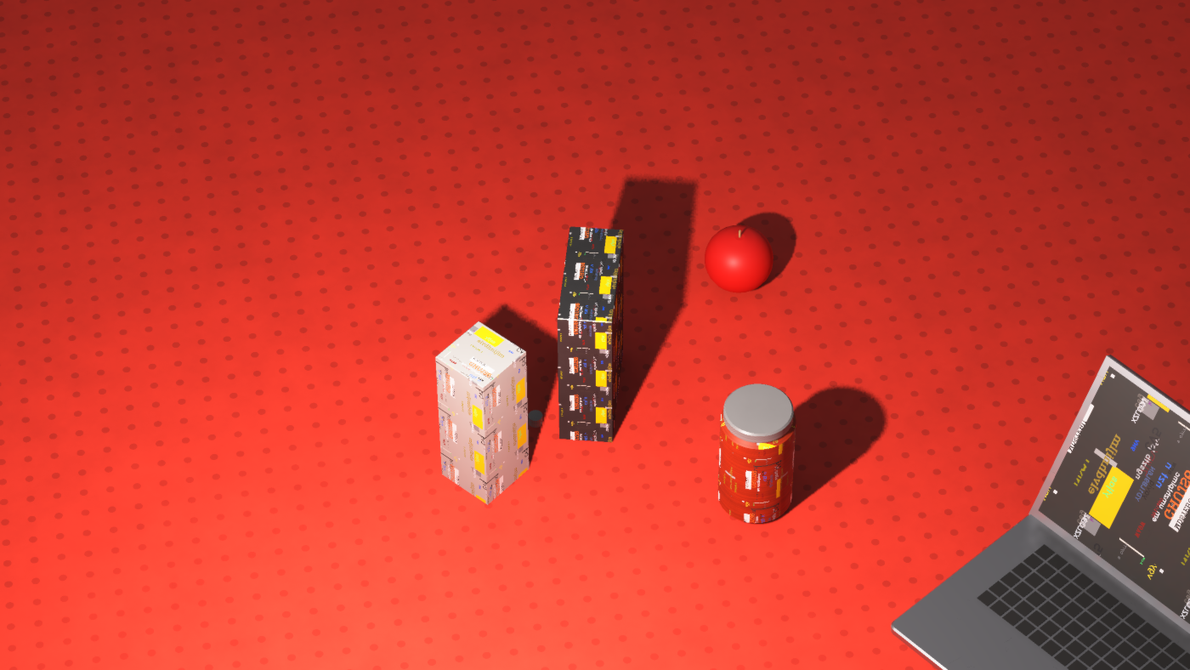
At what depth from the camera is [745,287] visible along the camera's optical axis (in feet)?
14.032

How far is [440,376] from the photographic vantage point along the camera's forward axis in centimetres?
398.9

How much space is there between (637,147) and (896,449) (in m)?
0.577

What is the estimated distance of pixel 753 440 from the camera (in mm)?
3963

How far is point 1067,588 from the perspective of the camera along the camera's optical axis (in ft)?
13.083

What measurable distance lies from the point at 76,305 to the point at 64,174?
0.738 feet

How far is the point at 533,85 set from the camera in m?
4.557

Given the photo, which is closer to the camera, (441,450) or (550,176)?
(441,450)

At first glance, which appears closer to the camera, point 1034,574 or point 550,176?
point 1034,574

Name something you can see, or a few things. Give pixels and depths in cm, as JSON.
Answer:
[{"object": "box", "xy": [590, 334], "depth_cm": 401.9}, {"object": "jar", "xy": [756, 453], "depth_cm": 397.3}]

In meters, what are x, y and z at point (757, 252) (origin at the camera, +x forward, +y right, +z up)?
(4.263, 0.193, 0.097)

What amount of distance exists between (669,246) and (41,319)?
760 millimetres

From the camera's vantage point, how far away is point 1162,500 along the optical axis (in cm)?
394.8

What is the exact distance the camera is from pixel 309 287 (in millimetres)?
4320

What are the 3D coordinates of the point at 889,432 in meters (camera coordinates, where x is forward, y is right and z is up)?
(4.161, 0.341, -0.113)

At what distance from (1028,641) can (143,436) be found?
104.5cm

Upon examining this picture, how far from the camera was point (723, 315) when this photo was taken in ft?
14.062

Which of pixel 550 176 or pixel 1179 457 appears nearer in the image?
pixel 1179 457
